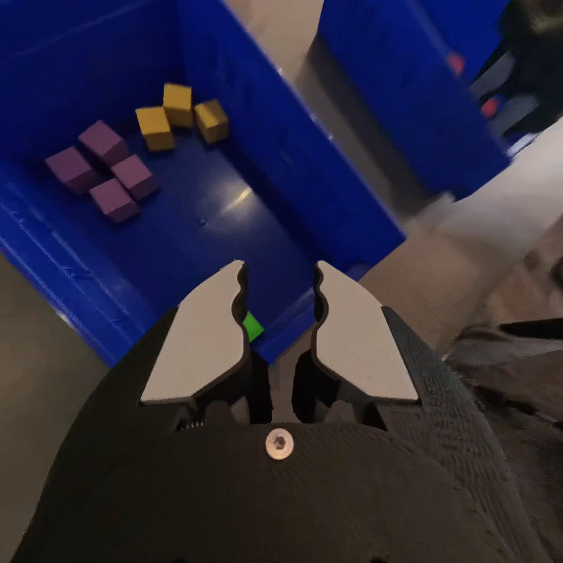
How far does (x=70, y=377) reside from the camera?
0.217 m

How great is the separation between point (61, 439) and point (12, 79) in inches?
11.39

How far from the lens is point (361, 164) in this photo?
30.4cm

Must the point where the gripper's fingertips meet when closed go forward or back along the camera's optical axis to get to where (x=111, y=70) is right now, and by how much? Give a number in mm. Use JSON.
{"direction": "forward", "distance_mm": 60}

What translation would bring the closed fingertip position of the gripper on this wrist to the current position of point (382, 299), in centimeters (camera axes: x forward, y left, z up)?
(15.0, -12.7, -3.2)

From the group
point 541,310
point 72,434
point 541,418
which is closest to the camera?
point 72,434

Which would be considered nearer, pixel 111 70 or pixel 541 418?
pixel 111 70

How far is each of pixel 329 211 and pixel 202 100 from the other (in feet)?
0.627

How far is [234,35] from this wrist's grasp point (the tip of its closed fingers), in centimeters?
18.6

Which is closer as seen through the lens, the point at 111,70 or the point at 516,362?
the point at 111,70

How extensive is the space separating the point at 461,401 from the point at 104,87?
1.064 feet

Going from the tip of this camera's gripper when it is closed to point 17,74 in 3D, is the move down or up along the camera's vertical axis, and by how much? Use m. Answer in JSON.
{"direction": "up", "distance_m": 0.138}

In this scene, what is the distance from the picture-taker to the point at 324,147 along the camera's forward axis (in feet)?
0.612

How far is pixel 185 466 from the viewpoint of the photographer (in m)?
0.046

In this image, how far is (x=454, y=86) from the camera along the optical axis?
0.732ft

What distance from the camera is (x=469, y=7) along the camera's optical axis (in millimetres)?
316

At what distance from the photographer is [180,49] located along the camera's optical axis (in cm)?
22.8

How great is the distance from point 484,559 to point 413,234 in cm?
32.6

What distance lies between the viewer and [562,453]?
22.4 centimetres

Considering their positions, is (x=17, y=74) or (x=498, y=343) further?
(x=498, y=343)

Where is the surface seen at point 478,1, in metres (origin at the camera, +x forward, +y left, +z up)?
(0.308, -0.257, 0.365)

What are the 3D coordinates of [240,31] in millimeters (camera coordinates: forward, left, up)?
(175, 30, 185)

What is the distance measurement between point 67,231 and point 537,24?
38.7 cm

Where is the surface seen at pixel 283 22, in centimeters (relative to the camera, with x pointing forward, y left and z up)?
(29.7, -0.3, 32.6)

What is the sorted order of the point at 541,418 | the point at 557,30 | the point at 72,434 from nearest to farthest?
the point at 72,434, the point at 557,30, the point at 541,418

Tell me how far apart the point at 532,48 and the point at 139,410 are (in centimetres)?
32.8

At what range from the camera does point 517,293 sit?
4.166 feet
